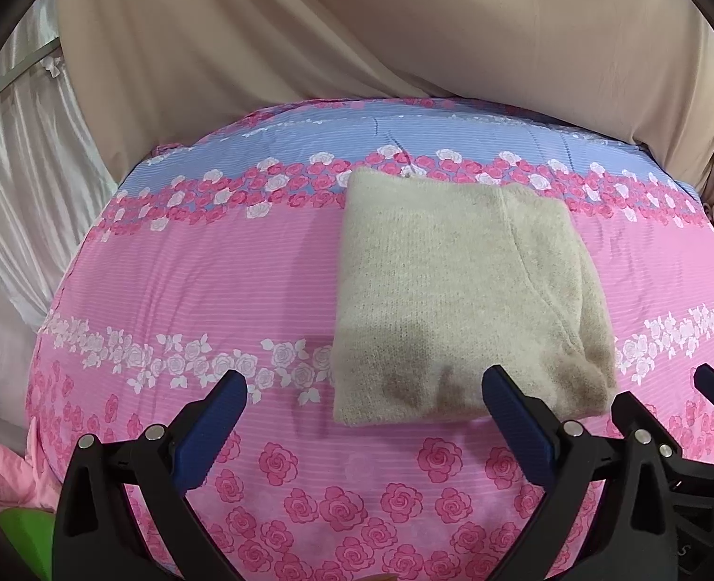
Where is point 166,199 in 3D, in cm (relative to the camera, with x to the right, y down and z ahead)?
(-35.1, -16.5, 42.7)

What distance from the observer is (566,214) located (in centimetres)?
23.1

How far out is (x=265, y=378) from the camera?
0.843ft

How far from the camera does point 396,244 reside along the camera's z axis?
0.705 ft

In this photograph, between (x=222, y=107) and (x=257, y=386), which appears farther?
(x=222, y=107)

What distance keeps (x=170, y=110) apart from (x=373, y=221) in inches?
26.33

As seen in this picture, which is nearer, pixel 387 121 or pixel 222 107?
pixel 387 121

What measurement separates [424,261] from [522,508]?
23.2cm

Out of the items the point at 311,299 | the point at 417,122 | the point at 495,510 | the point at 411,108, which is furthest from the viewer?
the point at 411,108

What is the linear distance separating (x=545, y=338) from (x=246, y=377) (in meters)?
0.26

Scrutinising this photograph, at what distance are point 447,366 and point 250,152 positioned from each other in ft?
1.58

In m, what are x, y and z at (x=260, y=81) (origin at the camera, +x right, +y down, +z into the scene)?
(-0.217, -0.465, 0.494)

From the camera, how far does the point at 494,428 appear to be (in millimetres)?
208

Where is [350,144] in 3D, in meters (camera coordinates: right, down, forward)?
(-0.011, -0.239, 0.432)

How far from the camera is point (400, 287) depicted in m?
0.19

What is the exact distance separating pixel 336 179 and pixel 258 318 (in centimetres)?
22.7

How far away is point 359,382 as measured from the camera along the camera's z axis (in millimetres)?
175

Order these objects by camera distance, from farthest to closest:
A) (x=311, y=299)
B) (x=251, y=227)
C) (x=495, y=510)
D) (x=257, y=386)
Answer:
(x=251, y=227)
(x=311, y=299)
(x=257, y=386)
(x=495, y=510)

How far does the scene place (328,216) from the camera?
35.3 centimetres

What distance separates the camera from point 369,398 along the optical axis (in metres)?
0.17

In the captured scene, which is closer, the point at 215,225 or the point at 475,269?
the point at 475,269

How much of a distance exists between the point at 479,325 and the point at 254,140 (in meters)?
0.51

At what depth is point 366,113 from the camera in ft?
1.64
